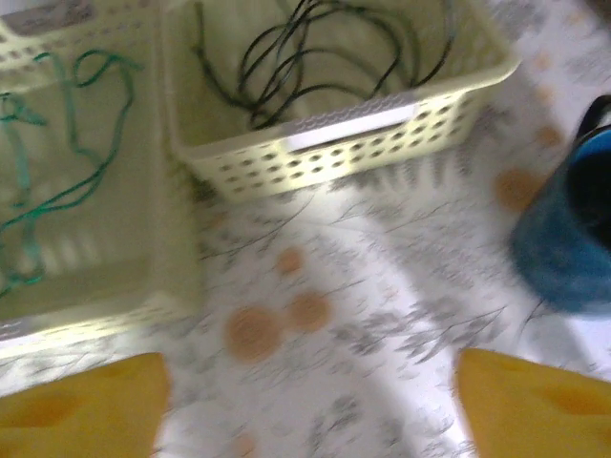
Is the blue mug at (563,248) right of the gripper or left of it?
right
How far forward must the end effector still travel before its fingertips draw even with the blue mug at (563,248)? Use inches. Just the number.
3.7
